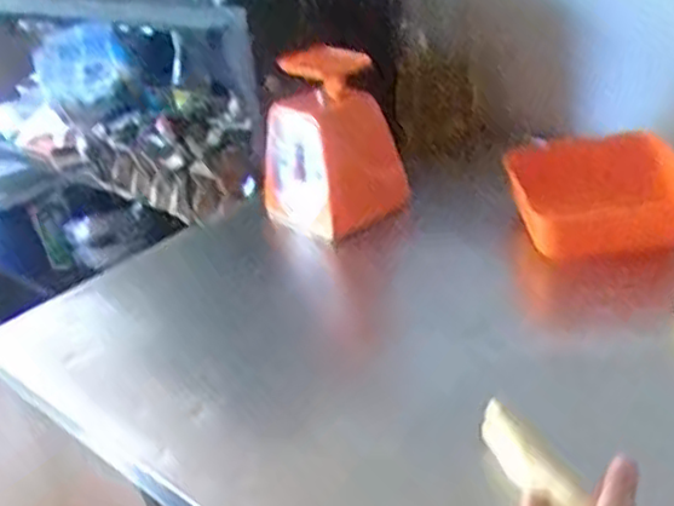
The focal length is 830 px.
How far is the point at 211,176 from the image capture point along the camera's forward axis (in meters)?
0.973

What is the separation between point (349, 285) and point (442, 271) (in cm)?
17.0

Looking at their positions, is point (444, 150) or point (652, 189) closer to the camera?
point (652, 189)

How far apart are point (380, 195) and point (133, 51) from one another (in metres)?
0.898

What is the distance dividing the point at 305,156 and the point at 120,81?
34.09 inches

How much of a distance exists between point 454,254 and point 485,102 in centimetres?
19.3

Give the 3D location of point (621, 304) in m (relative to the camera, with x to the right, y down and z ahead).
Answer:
(0.223, 0.040, 0.642)

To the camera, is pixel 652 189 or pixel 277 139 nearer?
pixel 652 189

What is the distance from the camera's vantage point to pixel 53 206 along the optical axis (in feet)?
6.002

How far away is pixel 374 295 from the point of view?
967 millimetres

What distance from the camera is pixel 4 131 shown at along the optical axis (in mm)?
1750

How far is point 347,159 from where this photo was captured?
77.8 cm

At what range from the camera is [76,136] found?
1.463 m

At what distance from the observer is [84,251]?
5.696ft

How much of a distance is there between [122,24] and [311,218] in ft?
2.667

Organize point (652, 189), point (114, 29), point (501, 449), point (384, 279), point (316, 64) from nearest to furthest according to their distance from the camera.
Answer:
point (501, 449) < point (652, 189) < point (316, 64) < point (384, 279) < point (114, 29)

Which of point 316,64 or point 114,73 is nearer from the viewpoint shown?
point 316,64

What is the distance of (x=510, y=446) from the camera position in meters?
0.490

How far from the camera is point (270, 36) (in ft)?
3.269

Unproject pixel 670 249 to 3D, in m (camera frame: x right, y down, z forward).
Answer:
(0.276, -0.002, 0.676)

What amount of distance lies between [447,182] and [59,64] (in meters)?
0.760

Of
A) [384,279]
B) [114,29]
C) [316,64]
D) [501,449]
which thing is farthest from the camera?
[114,29]

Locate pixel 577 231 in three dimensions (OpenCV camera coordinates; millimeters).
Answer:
(203, -18, 693)
